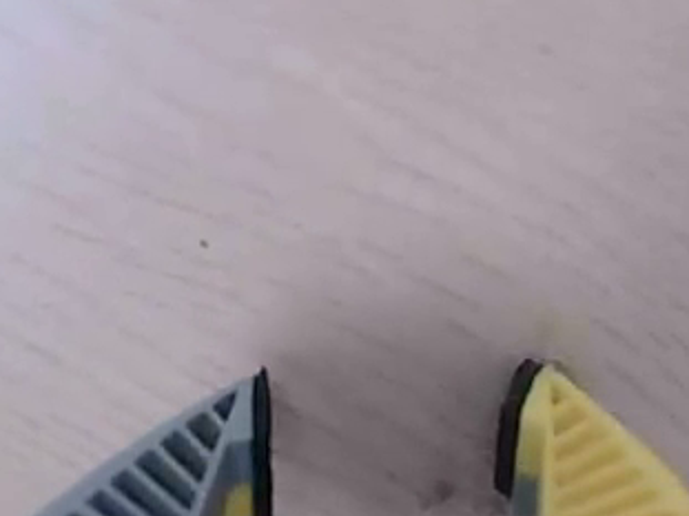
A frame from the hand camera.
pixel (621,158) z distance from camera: 4.5 inches
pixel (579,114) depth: 4.4 inches
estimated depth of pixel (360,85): 4.4 inches
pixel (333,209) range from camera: 4.6 inches
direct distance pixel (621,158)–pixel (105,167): 2.3 inches
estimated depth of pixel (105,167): 4.5 inches
